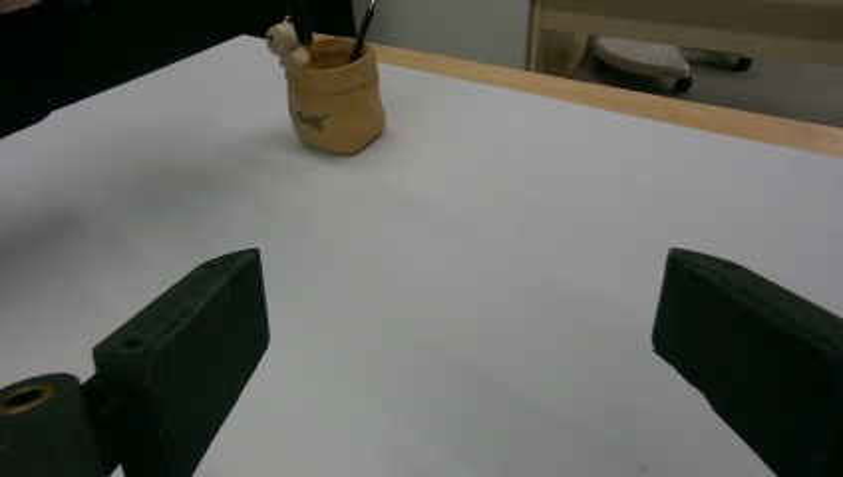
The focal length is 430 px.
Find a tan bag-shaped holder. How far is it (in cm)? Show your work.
Pixel: (338, 116)
Edge pixels: (326, 40), (343, 154)
Size in the image = sqrt((343 - 326)^2 + (154 - 40)^2) = 115 px
Physical size ≈ 10.2 cm
Depth = focal length * physical size / size in the image = 430 * 10.2 / 115 = 38.1 cm
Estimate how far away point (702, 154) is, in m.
0.341
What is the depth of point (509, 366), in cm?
21.9
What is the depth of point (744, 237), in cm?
27.3
